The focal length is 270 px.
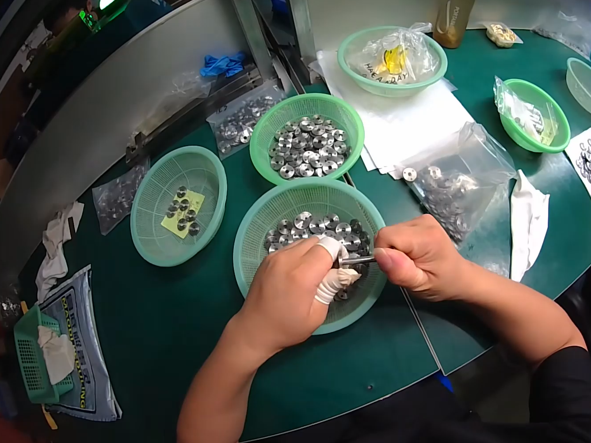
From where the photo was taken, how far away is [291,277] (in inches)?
8.65

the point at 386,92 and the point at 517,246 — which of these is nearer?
the point at 517,246

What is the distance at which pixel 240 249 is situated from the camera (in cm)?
33.9

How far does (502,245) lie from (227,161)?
46.8cm

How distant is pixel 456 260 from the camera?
0.216m

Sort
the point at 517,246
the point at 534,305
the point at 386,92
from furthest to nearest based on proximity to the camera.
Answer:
the point at 386,92
the point at 517,246
the point at 534,305

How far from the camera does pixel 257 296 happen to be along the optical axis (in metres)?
0.238

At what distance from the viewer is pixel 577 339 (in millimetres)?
180

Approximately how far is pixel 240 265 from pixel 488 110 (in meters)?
0.488

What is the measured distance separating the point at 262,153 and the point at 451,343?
39.2 cm

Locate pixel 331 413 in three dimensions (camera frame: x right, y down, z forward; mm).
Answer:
(37, 264, 305)

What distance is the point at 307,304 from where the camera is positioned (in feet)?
0.734

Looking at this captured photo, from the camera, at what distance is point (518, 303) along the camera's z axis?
0.706 ft

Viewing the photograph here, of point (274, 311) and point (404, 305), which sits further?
point (404, 305)

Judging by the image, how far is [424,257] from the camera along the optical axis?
0.711 feet

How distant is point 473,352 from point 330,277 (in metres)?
0.251

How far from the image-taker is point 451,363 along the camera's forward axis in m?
0.286

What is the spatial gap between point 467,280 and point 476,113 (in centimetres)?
33.5

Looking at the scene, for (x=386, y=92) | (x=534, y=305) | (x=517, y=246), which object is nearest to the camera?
(x=534, y=305)

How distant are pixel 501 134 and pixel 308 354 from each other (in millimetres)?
491

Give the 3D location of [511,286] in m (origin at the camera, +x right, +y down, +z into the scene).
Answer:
(0.246, 0.075, 0.234)

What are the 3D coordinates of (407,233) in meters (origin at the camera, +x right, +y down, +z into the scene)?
(0.097, 0.010, 0.222)
